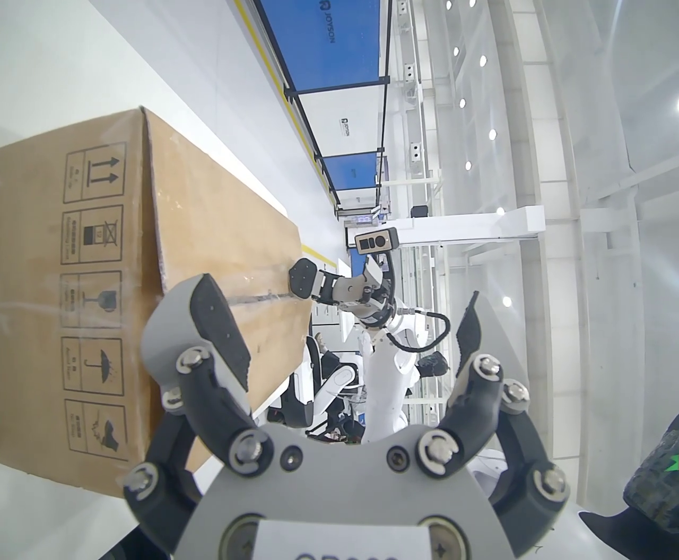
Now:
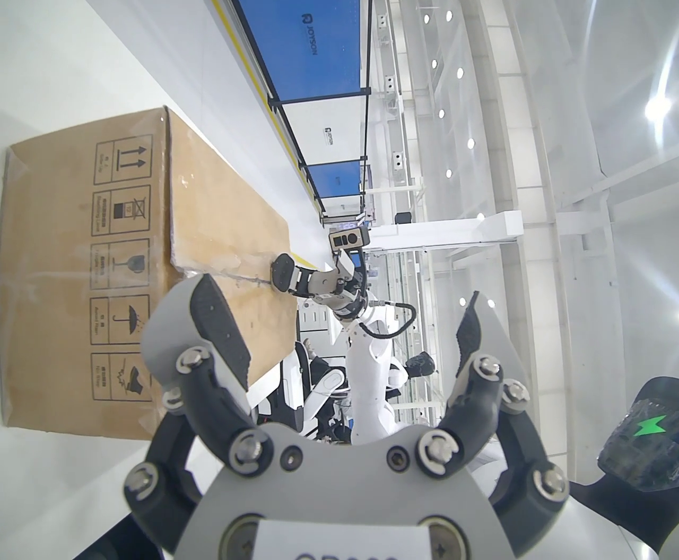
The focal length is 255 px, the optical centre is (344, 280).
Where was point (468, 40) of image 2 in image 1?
[492, 26]
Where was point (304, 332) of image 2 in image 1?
[316, 326]
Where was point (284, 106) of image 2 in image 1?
[300, 96]
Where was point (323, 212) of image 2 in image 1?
[338, 204]
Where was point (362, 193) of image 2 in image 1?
[377, 185]
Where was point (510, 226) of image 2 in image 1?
[531, 222]
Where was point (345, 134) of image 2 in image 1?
[362, 125]
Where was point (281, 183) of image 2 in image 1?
[295, 175]
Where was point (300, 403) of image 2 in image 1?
[310, 398]
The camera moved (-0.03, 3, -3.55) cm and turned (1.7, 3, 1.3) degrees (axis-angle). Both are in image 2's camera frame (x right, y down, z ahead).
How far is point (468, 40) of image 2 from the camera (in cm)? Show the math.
Match in image 1: (492, 26)
Lens distortion: too large to triangulate
Depth by eye ≈ 539.7 cm
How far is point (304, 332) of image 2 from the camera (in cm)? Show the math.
Match in image 1: (316, 326)
Lens distortion: small
With the camera's turn undone = (316, 326) rotated by (-1.7, -3, -1.3) degrees = (303, 335)
Parallax in y = 335 − 332 = 3 px, too small to triangulate
Depth by eye ≈ 335.8 cm
